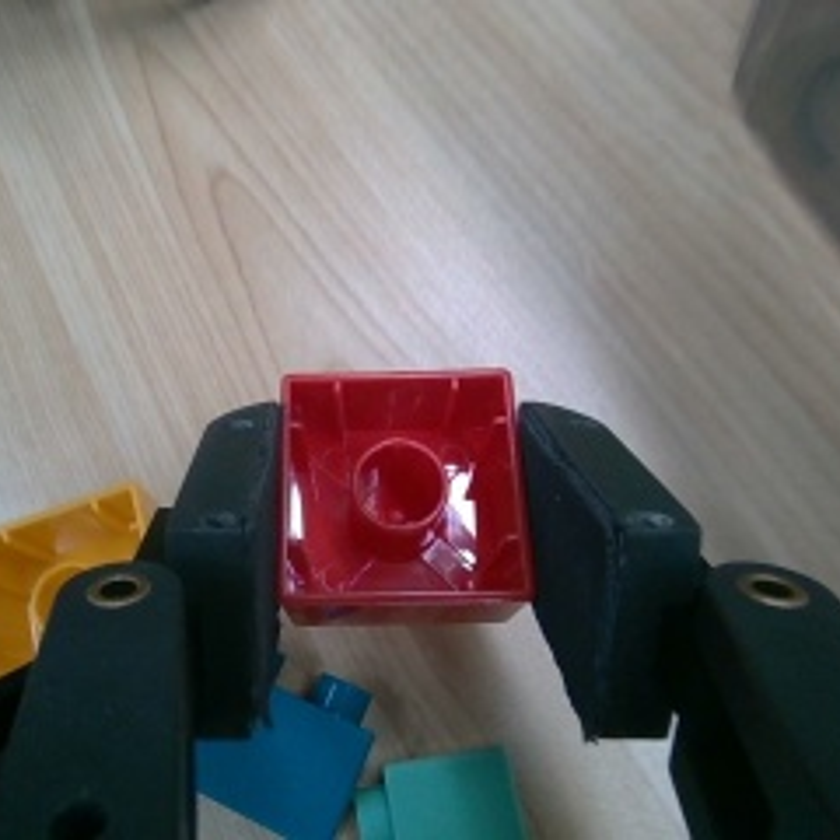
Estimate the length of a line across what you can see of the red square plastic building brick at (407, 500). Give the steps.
True size: about 3.4 cm
Edges: (407, 376), (407, 621)
Size in the image = 621 - 376 = 245 px
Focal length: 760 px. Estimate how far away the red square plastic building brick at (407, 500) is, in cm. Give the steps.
Depth = focal length * true size / size in the image = 760 * 3.4 / 245 = 10.5 cm
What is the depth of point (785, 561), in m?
0.135
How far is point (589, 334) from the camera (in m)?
0.156
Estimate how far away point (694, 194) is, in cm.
16.5
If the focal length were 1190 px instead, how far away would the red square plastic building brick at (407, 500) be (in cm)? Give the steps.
Depth = focal length * true size / size in the image = 1190 * 3.4 / 245 = 16.5 cm
